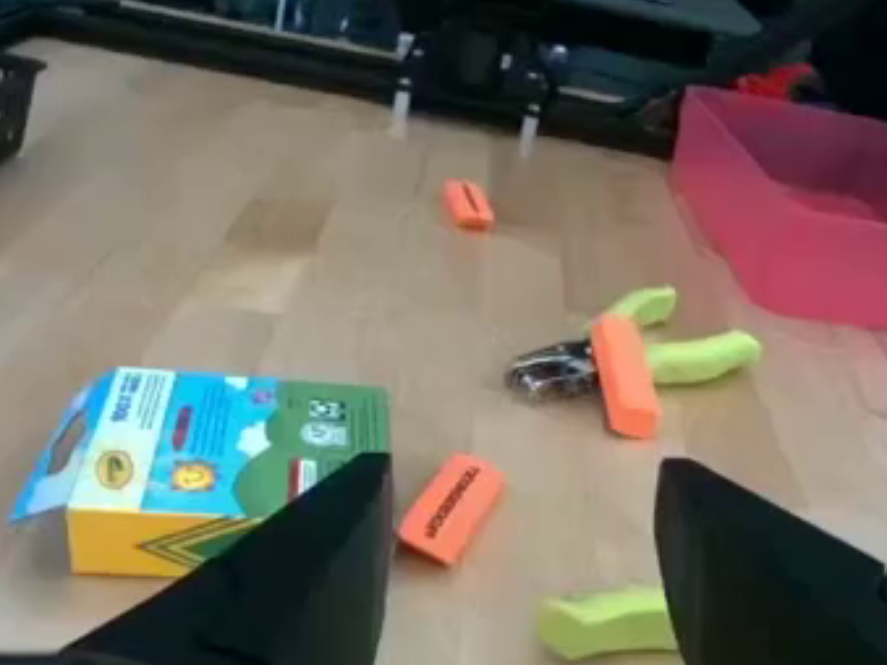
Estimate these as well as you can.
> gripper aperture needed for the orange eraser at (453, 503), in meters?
0.023 m
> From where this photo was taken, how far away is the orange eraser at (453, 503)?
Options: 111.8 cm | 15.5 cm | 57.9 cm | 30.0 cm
30.0 cm
